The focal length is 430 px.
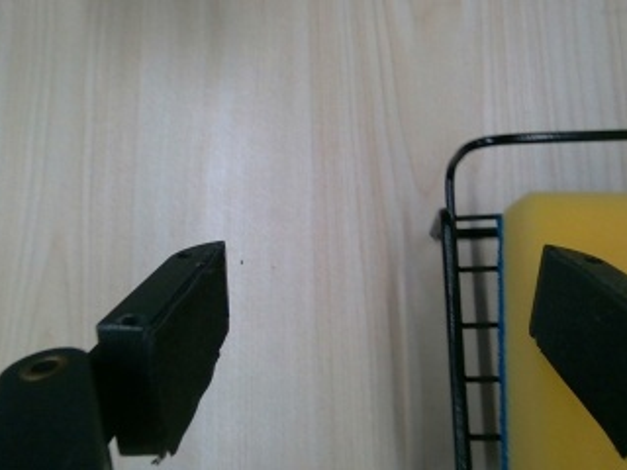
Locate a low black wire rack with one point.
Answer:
[457,294]

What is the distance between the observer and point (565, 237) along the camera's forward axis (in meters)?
0.106

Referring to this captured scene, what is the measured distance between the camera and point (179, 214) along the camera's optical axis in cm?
19.3

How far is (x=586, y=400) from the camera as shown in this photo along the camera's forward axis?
0.074m

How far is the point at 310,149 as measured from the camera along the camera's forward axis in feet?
0.618

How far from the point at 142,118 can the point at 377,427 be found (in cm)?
17.2

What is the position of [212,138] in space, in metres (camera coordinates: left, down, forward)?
(0.046, -0.044, 0.196)

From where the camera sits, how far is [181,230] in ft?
0.631

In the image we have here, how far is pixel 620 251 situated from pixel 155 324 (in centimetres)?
10.8

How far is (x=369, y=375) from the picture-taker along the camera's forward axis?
0.170 metres

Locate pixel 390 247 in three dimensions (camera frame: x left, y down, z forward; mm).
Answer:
(-32, 5, 177)

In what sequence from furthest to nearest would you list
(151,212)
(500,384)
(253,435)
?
1. (151,212)
2. (253,435)
3. (500,384)

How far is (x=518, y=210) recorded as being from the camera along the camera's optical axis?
0.373ft

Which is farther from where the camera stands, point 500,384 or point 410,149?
point 410,149

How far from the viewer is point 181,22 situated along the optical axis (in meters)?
0.208

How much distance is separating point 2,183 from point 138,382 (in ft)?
0.634

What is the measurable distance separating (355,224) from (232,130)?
0.234 feet

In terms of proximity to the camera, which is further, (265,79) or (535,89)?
(265,79)

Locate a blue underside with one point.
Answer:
(502, 351)
